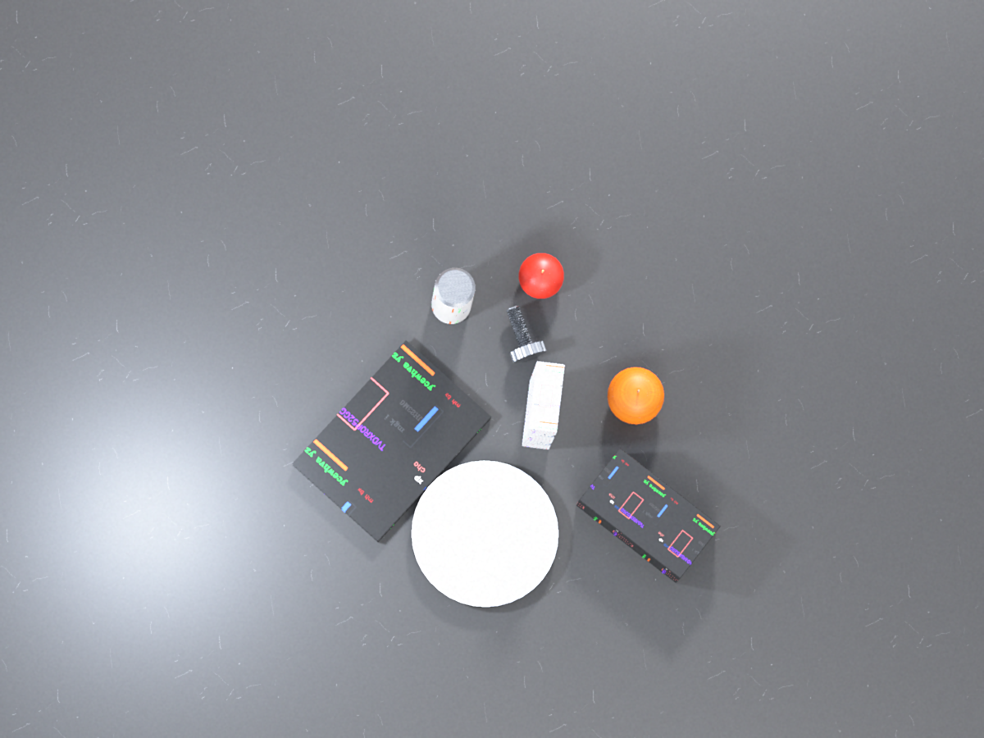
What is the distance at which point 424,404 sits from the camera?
4992 millimetres

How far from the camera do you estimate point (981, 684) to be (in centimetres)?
498.5

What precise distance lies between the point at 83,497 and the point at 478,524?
1.726ft

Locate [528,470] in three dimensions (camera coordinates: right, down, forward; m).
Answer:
(0.049, 0.135, 5.001)

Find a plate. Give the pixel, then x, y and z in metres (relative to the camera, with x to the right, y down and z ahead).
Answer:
(485, 533), at (-0.009, 0.219, 4.981)

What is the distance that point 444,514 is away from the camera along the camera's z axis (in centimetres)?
498.0

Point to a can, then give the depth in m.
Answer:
[453, 295], 4.898 m

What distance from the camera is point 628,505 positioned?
4.937 metres

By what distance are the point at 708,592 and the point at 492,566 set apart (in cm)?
29.1

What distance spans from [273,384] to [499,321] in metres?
0.316

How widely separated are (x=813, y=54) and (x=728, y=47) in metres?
0.116

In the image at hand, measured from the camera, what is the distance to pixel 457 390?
4997mm

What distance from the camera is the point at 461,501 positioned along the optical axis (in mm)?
4986

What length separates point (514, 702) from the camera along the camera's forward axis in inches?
194.91

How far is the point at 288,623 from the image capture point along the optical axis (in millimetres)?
4953

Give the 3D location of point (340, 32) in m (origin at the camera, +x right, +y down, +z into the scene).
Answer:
(-0.206, -0.457, 5.084)
